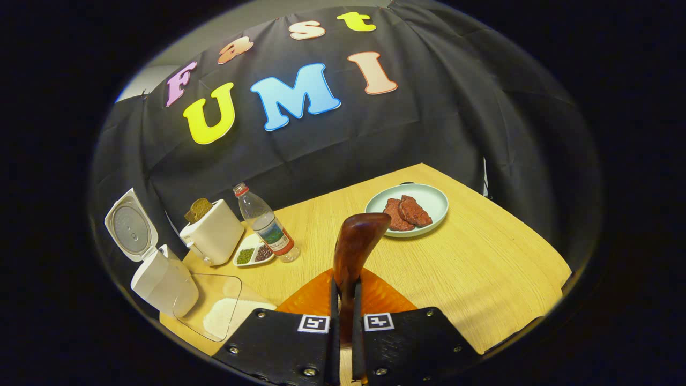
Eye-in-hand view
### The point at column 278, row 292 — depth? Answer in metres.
0.286 metres

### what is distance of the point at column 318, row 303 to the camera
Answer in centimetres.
8.6 centimetres

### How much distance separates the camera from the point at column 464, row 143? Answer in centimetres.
64.9 centimetres

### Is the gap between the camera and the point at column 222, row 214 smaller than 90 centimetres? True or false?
True

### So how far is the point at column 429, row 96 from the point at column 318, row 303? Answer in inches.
34.0 inches

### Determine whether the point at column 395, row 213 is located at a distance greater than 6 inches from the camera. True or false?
True

